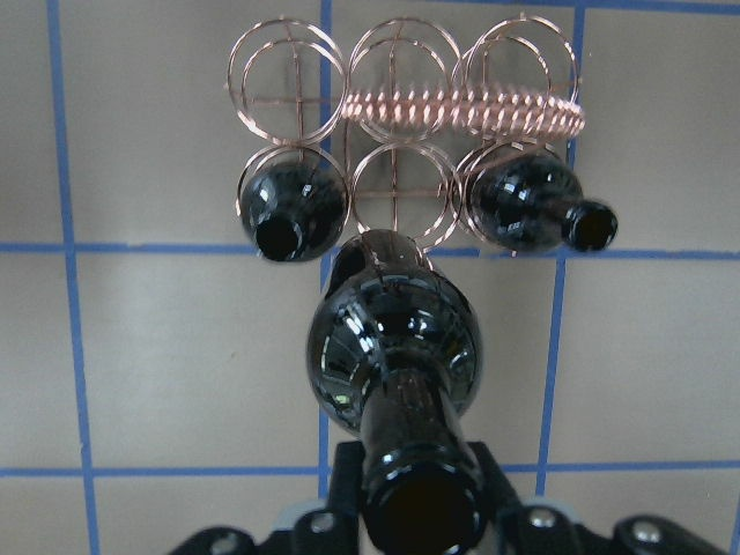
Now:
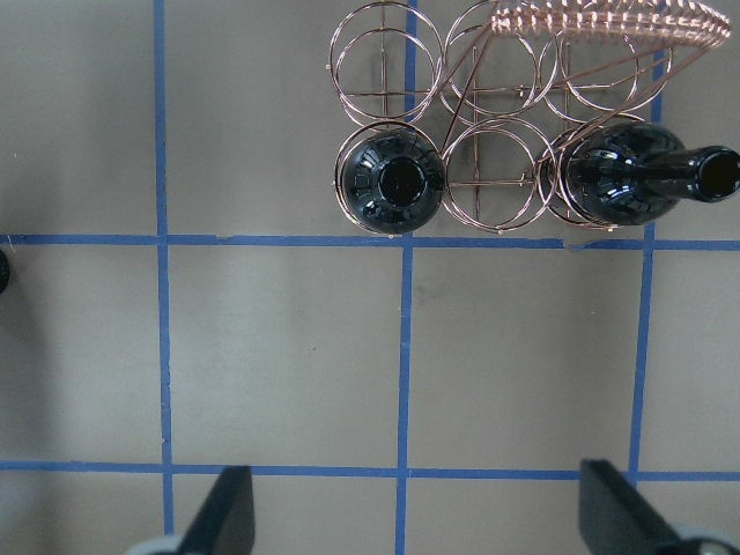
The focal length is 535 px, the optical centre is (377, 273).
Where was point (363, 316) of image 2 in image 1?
[282, 323]
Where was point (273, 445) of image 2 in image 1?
[194, 449]
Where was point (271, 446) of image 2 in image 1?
[192, 450]
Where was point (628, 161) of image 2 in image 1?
[522, 196]
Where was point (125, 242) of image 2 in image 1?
[30, 249]
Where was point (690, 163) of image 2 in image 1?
[568, 215]
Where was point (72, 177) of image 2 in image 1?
out of view
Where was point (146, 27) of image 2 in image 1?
[40, 20]
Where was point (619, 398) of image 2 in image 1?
[530, 398]
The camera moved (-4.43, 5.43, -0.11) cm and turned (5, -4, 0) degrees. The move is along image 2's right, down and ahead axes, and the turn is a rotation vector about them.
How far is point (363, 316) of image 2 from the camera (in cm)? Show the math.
Same point in image 1: (282, 323)
Lens distortion: small
Corrected for the turn = (282, 323) rotated by (-5, 4, 0) degrees = (319, 370)
Shift in y = 370 − 316 = 54 px
Pixels from centre = 370 − 273 = 97 px
Depth = (focal length × move down − pixels from centre × move ahead) / shift = (535 × 5.43 − 97 × (-0.11)) / 54 = (2905.05 − (-10.67)) / 54 = 2915.72 / 54 = 54.0 cm
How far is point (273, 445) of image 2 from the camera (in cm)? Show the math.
Same point in image 1: (194, 449)
Lens distortion: small
Corrected for the turn = (194, 449) rotated by (-5, 4, 0) degrees = (230, 498)
Shift in y = 498 − 445 = 53 px
Pixels from centre = 498 − 273 = 225 px
Depth = (focal length × move down − pixels from centre × move ahead) / shift = (535 × 5.43 − 225 × (-0.11)) / 53 = (2905.05 − (-24.75)) / 53 = 2929.8 / 53 = 55.3 cm
